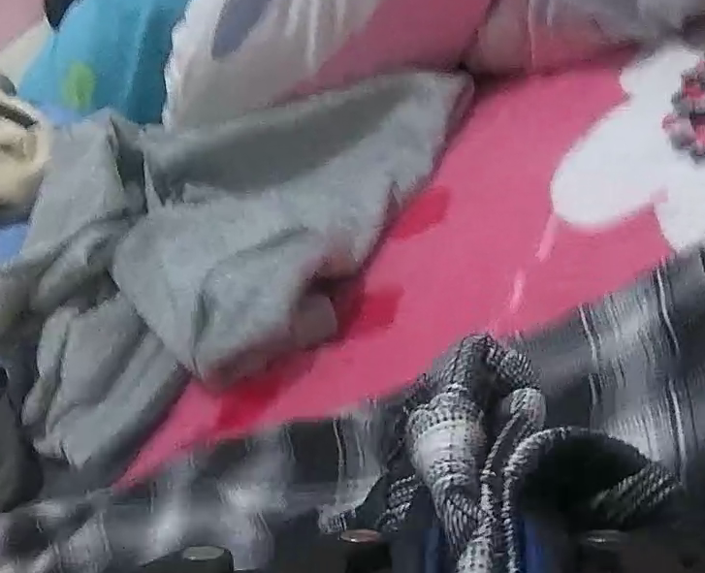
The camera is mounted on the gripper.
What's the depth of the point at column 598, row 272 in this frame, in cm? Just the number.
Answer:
28
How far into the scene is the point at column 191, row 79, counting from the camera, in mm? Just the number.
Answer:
498
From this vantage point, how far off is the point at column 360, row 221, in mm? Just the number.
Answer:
438
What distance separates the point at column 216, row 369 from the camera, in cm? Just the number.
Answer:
37
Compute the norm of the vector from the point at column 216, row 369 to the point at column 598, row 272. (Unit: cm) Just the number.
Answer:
20
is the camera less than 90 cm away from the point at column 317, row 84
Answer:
Yep.
